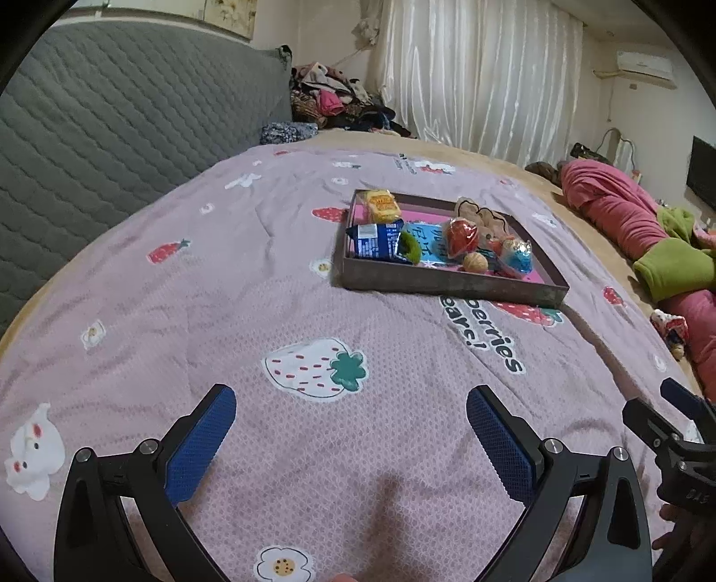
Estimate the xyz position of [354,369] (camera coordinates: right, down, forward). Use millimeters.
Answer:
(0, 48, 211)

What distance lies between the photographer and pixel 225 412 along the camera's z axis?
10.1 centimetres

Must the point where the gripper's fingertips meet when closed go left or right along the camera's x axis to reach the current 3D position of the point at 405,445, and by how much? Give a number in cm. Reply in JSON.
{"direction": "right", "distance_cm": 3.4}

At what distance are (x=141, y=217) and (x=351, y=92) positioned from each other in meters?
1.82

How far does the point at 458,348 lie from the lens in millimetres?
237

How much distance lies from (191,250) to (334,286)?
19.7cm

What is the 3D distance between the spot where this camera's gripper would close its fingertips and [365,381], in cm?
7.6

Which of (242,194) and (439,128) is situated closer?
(242,194)

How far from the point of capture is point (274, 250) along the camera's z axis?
13.17 inches

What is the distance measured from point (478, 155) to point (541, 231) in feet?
3.60

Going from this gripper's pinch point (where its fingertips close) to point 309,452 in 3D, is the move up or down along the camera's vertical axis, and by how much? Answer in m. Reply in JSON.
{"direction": "down", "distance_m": 0.056}

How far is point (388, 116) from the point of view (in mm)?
1844

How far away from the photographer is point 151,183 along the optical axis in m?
0.49

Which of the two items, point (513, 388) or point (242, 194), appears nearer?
point (513, 388)

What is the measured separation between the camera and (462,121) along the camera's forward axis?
2.01 metres

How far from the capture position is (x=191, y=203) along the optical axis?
0.42m

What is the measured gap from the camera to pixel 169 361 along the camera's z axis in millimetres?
189

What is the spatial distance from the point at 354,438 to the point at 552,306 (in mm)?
314

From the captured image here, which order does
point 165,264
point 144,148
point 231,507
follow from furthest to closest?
point 144,148 > point 165,264 > point 231,507

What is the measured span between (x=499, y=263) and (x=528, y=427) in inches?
12.20

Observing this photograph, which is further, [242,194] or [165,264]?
[242,194]

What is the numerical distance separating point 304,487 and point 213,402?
0.278 feet

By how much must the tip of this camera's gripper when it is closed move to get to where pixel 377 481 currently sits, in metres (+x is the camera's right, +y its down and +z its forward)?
(0.014, 0.070, 0.012)

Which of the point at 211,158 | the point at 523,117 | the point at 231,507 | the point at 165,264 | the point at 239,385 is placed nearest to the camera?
the point at 231,507

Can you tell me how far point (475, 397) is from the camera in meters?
0.10

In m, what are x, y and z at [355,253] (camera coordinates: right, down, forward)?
(0.002, -0.058, 0.297)

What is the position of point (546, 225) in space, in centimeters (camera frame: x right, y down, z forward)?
(45.2, -19.0, 51.6)
